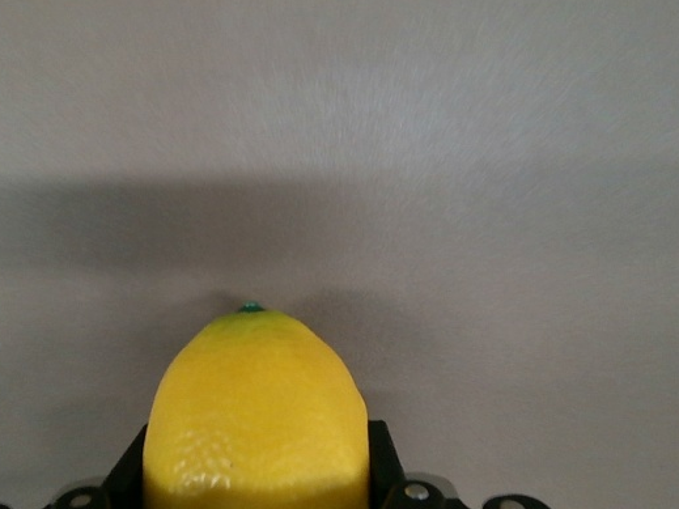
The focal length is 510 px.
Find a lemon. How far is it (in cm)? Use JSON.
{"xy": [255, 450], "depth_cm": 11.1}
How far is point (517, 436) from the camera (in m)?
0.18
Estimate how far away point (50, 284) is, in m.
0.17
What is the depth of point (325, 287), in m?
0.17
